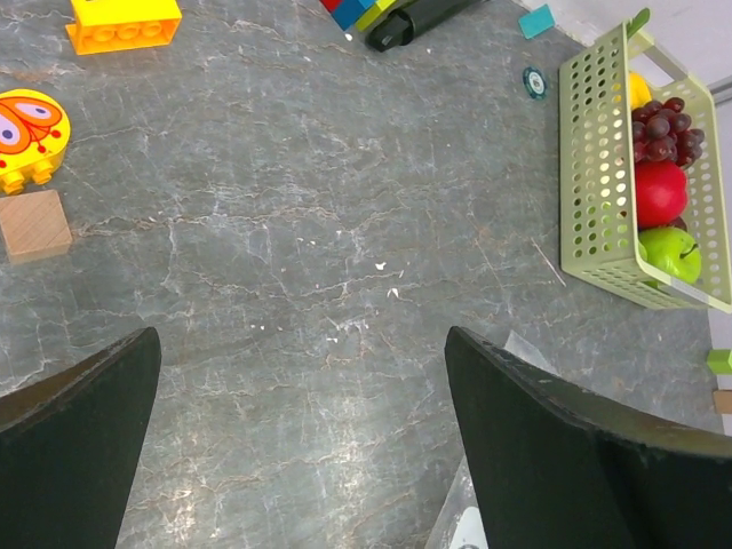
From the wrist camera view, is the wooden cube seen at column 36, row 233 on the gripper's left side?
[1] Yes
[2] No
1
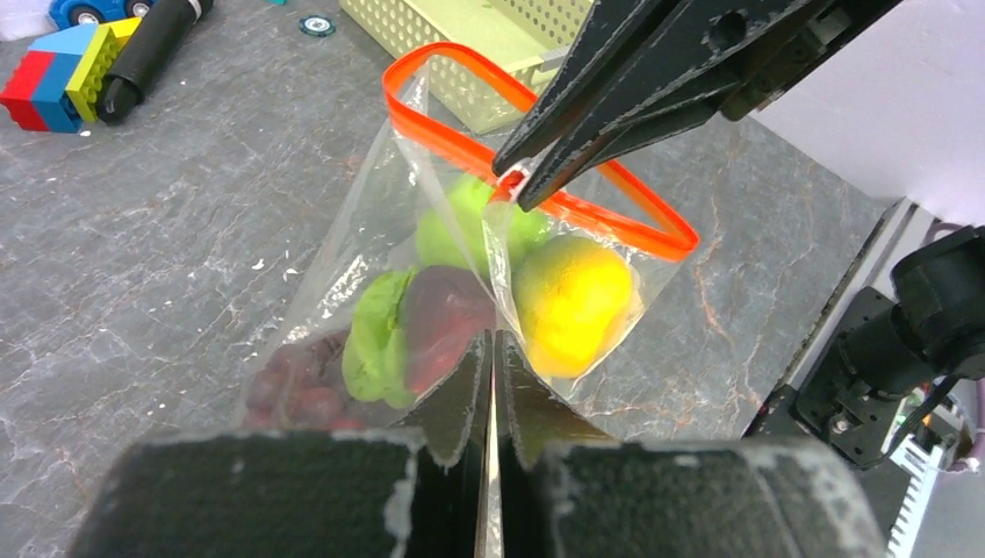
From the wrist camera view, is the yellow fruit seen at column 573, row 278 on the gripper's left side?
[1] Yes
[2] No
2
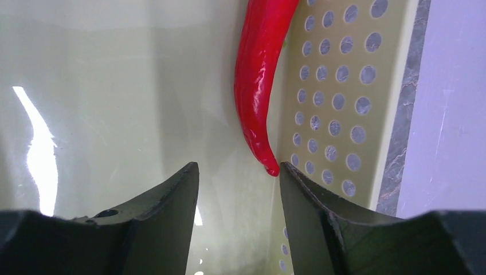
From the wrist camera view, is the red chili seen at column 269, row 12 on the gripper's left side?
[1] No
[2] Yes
1
